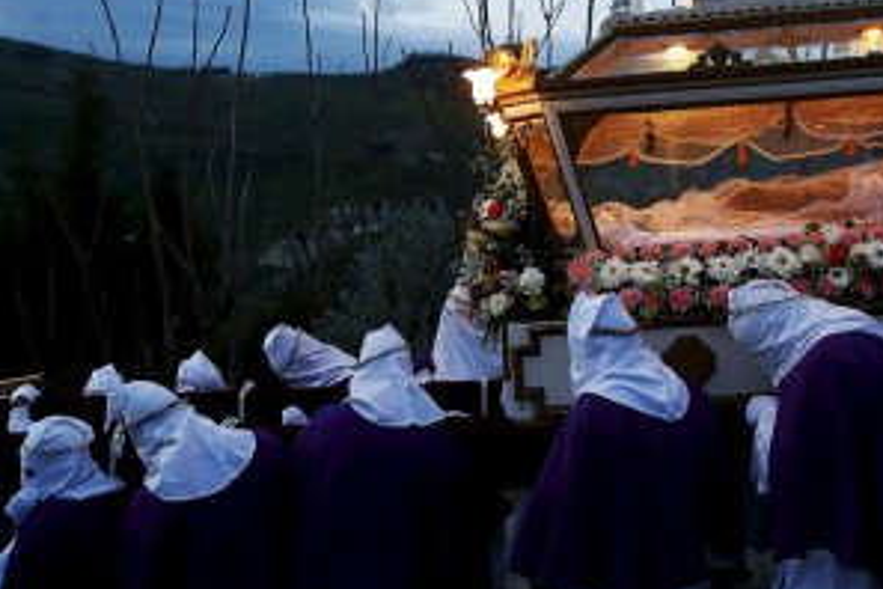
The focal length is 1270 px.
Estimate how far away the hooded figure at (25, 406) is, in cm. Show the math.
Endpoints: (28, 383), (14, 435)
Physical size ≈ 33.4 cm
Size in pixels = sqrt((28 - 14)^2 + (435 - 383)^2) = 54 px
Distance = focal length * physical size / size in pixels = 1270 * 33.4 / 54 = 785.5 cm
